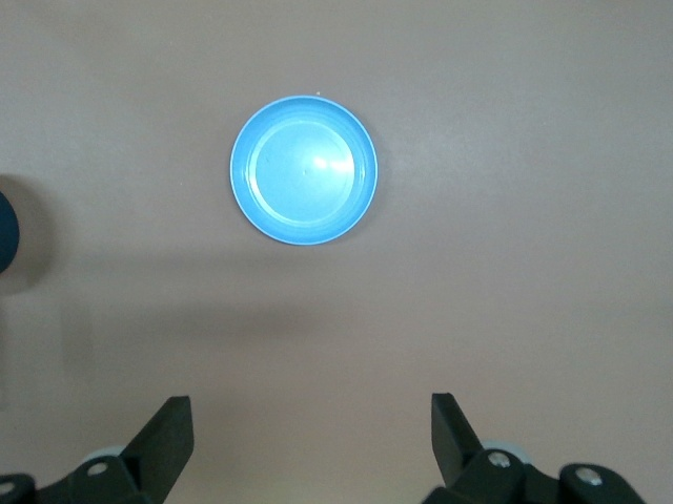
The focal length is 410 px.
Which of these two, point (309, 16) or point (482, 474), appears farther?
point (309, 16)

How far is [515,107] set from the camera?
553 millimetres

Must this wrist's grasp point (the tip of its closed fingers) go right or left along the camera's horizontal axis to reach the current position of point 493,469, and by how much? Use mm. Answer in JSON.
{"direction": "right", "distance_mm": 49}

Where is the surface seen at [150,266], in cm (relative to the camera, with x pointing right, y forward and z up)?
(-27.2, 58.6, -1.8)

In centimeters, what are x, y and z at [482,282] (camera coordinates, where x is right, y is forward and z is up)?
(20.6, 58.5, -4.2)

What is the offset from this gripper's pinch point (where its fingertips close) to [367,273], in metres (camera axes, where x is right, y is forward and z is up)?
(0.052, 0.420, 0.031)

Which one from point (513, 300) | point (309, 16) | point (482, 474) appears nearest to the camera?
point (482, 474)

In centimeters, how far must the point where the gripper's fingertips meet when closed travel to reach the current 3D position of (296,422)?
49.2

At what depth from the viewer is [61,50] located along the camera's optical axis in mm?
548

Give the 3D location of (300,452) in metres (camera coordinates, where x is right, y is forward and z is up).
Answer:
(-0.059, 0.618, -0.303)

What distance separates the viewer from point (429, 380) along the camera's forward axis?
0.603 m

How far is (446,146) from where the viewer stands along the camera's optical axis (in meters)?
0.561

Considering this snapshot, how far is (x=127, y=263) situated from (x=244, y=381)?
0.243m

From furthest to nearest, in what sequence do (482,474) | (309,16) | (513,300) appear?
(513,300)
(309,16)
(482,474)

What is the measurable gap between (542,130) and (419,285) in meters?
0.273

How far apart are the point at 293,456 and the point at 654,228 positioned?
0.624 metres

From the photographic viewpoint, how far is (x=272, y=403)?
609mm

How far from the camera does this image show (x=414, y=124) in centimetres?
55.7

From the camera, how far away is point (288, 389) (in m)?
0.606

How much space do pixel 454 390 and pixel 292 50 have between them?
0.535 metres

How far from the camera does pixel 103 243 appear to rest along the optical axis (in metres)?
0.582

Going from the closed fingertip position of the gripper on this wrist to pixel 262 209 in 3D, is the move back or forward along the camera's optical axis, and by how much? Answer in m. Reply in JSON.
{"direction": "forward", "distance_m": 0.397}

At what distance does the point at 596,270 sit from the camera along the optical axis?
0.581 meters

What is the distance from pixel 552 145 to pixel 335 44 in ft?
1.075

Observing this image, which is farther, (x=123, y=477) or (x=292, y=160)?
(x=292, y=160)

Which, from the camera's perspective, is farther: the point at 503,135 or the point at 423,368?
the point at 423,368

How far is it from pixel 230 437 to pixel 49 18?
64.1 centimetres
